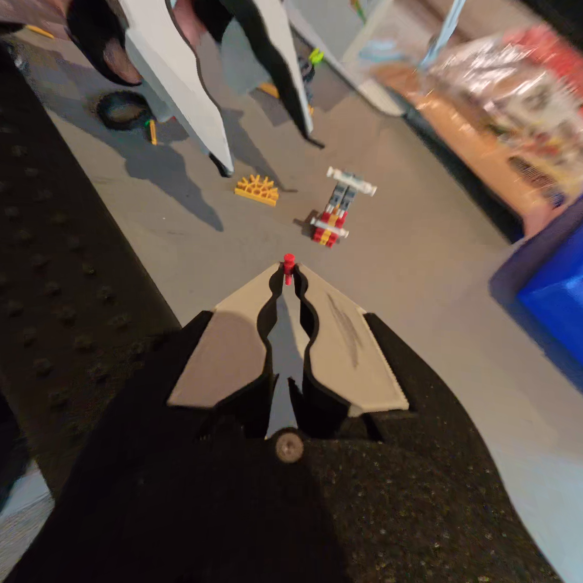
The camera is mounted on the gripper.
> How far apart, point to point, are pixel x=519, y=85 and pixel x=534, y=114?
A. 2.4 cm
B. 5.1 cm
B
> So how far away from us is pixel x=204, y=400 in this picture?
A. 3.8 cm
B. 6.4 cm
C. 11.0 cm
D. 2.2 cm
B
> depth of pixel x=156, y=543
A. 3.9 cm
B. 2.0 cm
A
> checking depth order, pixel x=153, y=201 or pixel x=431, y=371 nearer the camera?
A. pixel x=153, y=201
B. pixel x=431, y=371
B
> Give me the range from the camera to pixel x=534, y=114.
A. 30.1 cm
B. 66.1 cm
A
